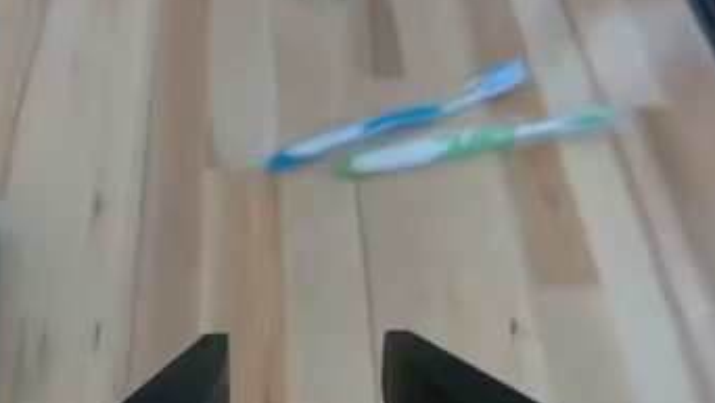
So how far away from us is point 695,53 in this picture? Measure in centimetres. 53.1
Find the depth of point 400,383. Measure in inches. 3.8
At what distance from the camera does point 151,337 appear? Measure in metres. 0.323
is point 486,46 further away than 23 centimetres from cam yes
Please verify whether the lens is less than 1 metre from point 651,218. yes
